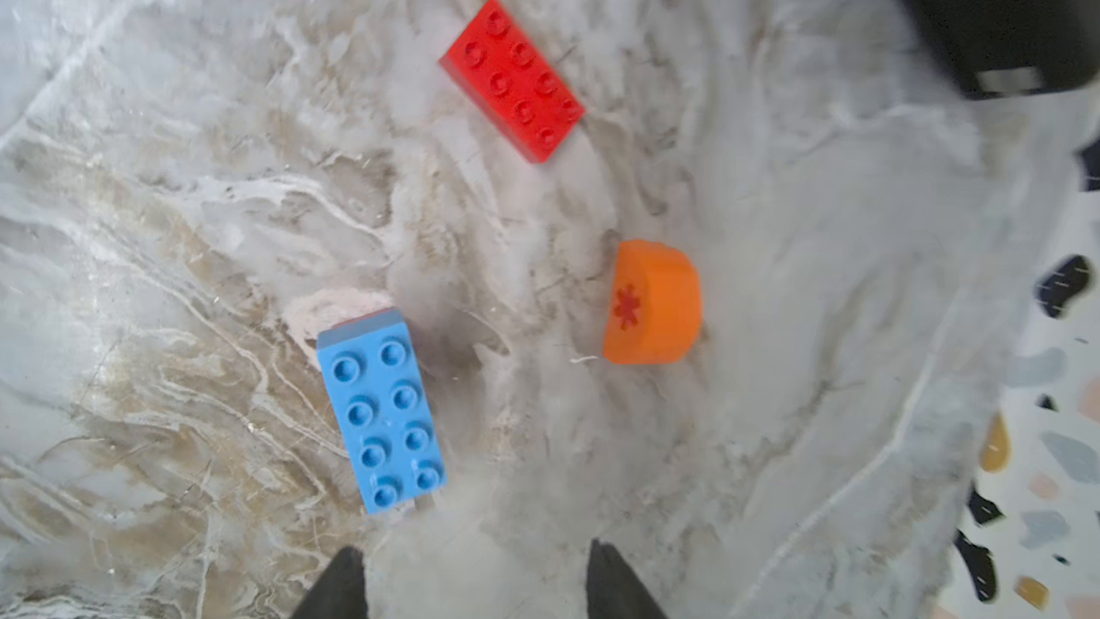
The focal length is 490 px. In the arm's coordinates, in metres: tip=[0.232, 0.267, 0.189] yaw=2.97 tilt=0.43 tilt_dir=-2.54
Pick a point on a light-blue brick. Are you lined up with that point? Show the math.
Light-blue brick: at (366, 350)
Where the gripper would land: (407, 402)
Gap right in the picture ≈ -0.013 m
Gap up in the picture ≈ 0.018 m
Picture right, in the arm's axes = (cos(yaw), sin(yaw)) = (cos(2.97), sin(2.97)) = (-0.985, 0.171)
Picture up, in the arm's axes = (-sin(yaw), cos(yaw)) = (-0.171, -0.985)
Move = gap right × picture right + gap up × picture up = -0.013 × (-0.985, 0.171) + 0.018 × (-0.171, -0.985) = (0.010, -0.020) m
Goal = tip + move = (0.232, 0.267) + (0.010, -0.020) = (0.242, 0.247) m
Distance to move = √(0.010² + (-0.020)²) = 0.022 m
Lined up (within 0.02 m)? 0.022 ≥ 0.02, so no
